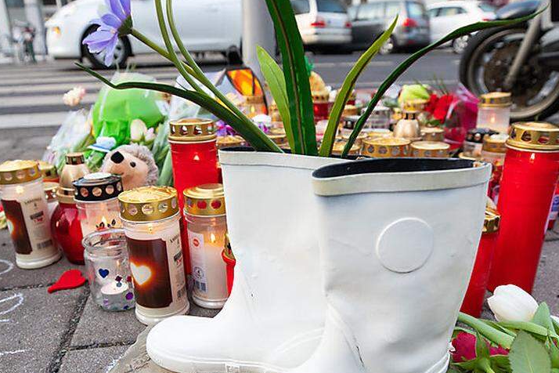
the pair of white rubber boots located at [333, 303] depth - 0.450 m
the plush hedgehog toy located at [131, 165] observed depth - 0.859 m
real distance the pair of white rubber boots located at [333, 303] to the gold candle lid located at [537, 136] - 0.366 m
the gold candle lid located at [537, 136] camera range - 0.643 m
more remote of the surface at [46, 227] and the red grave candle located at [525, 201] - the surface at [46, 227]
